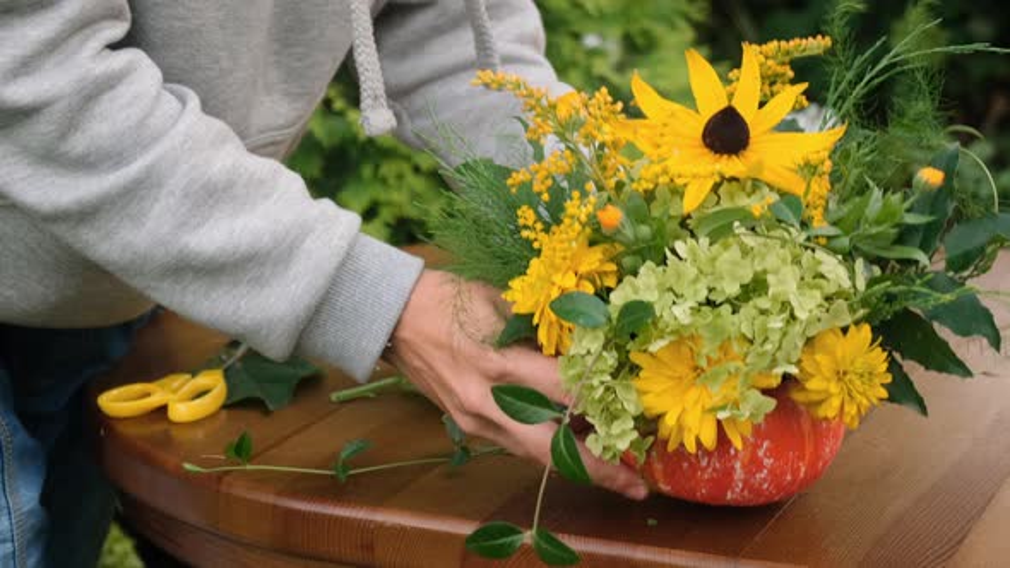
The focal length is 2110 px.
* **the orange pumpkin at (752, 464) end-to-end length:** 14 cm
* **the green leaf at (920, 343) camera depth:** 144 cm
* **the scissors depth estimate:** 174 cm
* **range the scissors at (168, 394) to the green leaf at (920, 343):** 64 cm
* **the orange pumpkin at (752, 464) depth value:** 146 cm
